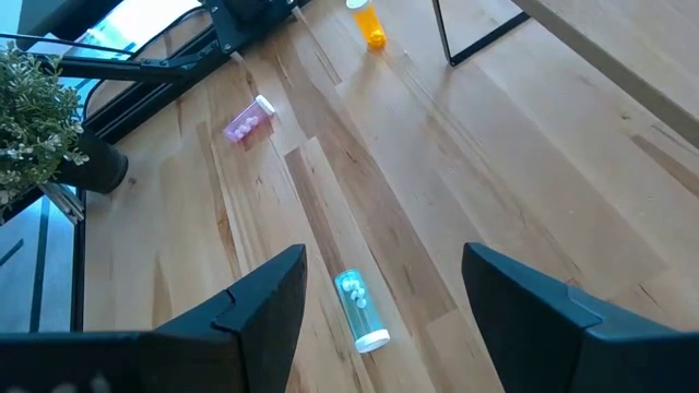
Pixel <61, 210> is at a depth of 50 cm.
Seen from the camera, pixel <452, 154> lies at a depth of 32 cm.
The distance between the lens and pixel <402, 68> is 38 cm.
The distance from the camera to pixel <154, 182> comes out to 47 cm.
Seen from the camera, pixel <339, 135> lies further off than pixel <464, 372> by about 13 cm.
Pixel <146, 20> has a depth from the camera of 65 cm.
